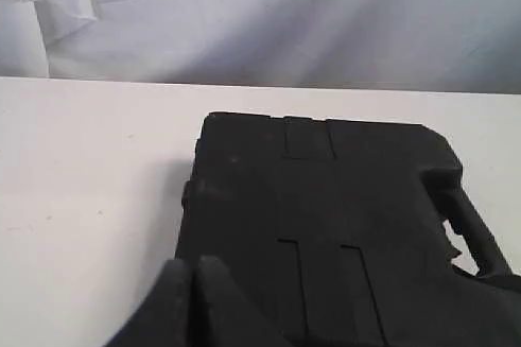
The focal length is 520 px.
The left/right gap between the gripper fingers and the black carrying case @ column 349, row 263 measures 8.7 cm right.
In the pointing direction, the distance still to close between the jaws and the black carrying case @ column 349, row 263 is 15.3 cm.
